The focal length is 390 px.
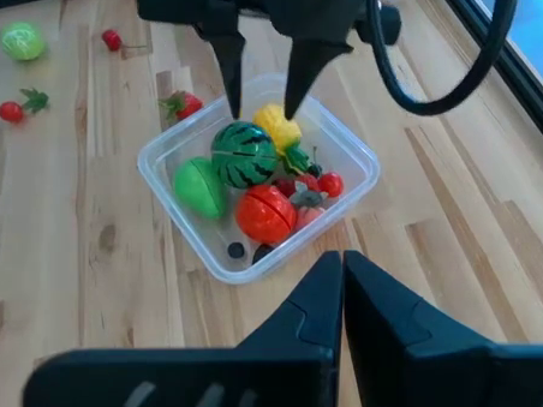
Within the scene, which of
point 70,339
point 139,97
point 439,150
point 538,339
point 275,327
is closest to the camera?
point 275,327

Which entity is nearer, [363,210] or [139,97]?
[363,210]

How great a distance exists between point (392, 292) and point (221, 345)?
0.968ft

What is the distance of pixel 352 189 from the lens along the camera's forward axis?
1.307 feet

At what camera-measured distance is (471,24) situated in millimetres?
478

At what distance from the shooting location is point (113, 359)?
0.123 ft

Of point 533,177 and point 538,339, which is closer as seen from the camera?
point 538,339

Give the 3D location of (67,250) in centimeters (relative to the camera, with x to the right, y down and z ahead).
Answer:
(-20.0, 4.6, 40.7)

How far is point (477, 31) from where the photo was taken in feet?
1.54

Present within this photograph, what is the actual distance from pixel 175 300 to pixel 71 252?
12.2 centimetres

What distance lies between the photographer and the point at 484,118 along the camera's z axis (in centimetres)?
41.8

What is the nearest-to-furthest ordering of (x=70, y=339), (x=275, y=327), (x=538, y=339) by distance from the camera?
(x=275, y=327) → (x=538, y=339) → (x=70, y=339)

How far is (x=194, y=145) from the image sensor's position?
447 millimetres

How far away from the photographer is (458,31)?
48.2 cm

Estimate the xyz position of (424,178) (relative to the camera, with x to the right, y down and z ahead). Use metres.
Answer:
(0.158, -0.026, 0.394)

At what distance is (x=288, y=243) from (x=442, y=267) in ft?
0.47

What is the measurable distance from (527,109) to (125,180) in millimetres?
449

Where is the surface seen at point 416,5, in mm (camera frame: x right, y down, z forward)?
(196, -268, 513)

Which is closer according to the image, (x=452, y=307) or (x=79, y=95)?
(x=452, y=307)

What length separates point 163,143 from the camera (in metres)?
0.43

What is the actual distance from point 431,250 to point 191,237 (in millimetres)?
224

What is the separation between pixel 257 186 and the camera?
37.0 centimetres

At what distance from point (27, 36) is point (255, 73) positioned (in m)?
0.29
